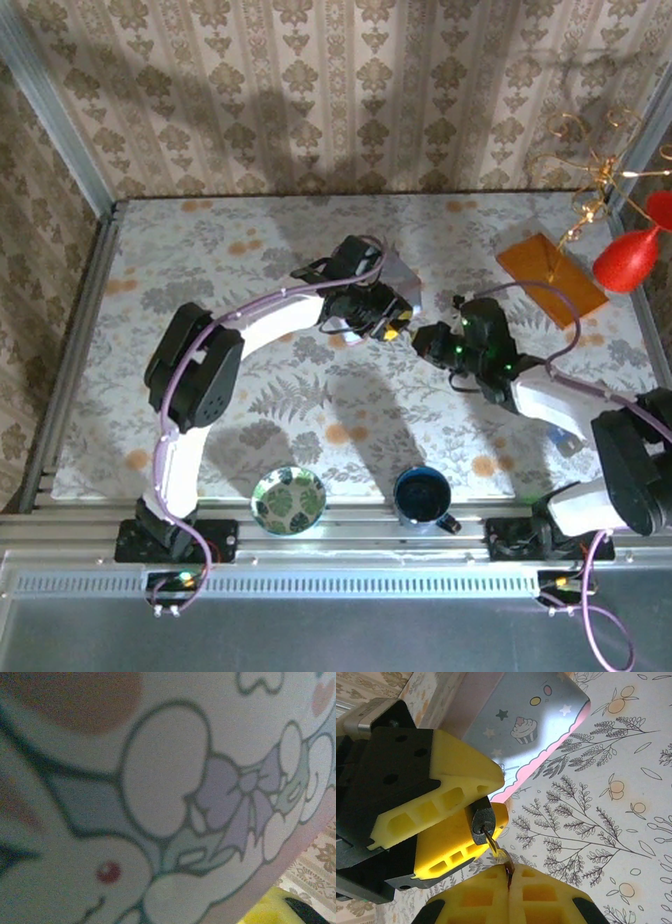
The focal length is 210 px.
Q: From the camera, how far is the spot at (603, 722)?
A: 0.156m.
Q: Checking: how far is the spot at (475, 737) from the padlock seen at (482, 823)?
A: 0.053m.
Q: Work out how far the padlock seen at (482, 823) is from the camera's viewpoint.
A: 0.104m.
Q: From the camera's point of view, is the spot at (413, 725) or the spot at (472, 770) farther away?
A: The spot at (413, 725).
Q: Say the depth of the spot at (498, 694).
A: 0.108m.
Q: Please report the distance between the lens and the spot at (351, 743).
A: 0.109m.
